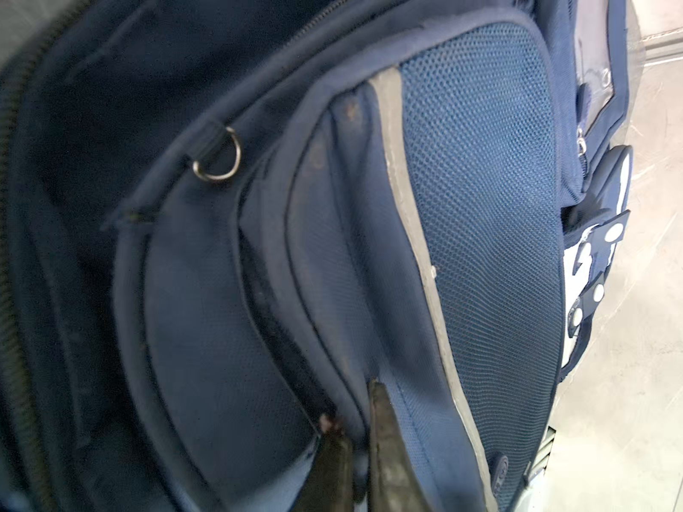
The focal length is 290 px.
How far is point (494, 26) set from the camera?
7.6 cm

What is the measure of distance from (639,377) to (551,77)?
0.665 metres

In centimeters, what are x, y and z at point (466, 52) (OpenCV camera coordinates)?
(3.4, -5.2, 7.3)

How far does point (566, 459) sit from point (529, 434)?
59.6cm

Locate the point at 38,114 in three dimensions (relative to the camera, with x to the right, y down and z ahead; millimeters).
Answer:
(-65, -28, 66)

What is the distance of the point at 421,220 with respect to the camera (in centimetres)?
8.6

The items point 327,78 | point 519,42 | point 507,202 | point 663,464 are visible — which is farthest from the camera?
point 663,464

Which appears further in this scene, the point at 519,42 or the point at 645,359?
the point at 645,359

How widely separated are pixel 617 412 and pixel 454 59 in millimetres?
741

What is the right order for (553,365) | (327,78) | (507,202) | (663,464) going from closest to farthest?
(327,78), (507,202), (553,365), (663,464)

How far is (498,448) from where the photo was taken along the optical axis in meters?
0.166

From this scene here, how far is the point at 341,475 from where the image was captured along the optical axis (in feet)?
0.224

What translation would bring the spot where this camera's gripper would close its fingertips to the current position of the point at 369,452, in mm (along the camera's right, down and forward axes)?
(1, -1, -22)

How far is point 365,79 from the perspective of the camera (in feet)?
0.207

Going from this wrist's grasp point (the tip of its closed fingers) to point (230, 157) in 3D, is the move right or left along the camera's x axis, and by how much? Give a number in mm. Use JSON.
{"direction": "left", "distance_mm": 33}

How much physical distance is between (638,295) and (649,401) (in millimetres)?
177

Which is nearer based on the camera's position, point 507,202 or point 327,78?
point 327,78

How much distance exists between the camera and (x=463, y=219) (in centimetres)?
9.6

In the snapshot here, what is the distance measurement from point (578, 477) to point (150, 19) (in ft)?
2.813

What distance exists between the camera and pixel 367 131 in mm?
66

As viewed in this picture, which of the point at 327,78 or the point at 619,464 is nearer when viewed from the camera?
the point at 327,78

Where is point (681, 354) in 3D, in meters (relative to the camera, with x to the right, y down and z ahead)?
(0.584, 0.158, 0.452)

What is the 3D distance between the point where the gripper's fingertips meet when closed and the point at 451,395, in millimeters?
36

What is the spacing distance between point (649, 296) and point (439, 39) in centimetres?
69.8

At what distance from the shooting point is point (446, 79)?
7.3 cm

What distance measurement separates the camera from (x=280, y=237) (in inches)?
2.69

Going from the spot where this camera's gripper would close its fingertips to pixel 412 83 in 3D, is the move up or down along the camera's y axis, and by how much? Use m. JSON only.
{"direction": "up", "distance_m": 0.087}
